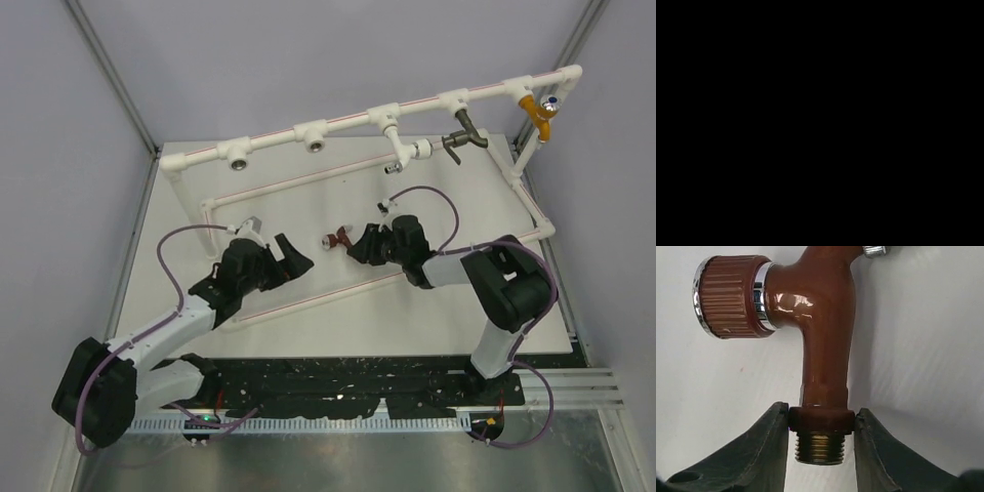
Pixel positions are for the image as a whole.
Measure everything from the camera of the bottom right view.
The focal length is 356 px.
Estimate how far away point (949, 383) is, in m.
0.140
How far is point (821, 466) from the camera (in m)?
0.170
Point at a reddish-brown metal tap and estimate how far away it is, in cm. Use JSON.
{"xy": [822, 308], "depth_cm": 13.8}
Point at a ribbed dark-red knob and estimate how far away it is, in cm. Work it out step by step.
Location: (728, 296)
Edges: (731, 256), (733, 338)
Apparent size = sqrt((733 - 731)^2 + (338 - 256)^2) = 82 px
Physical size: about 3.5 cm
Depth = focal length * physical size / apparent size = 356 * 3.5 / 82 = 15.2 cm
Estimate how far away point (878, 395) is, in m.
0.156
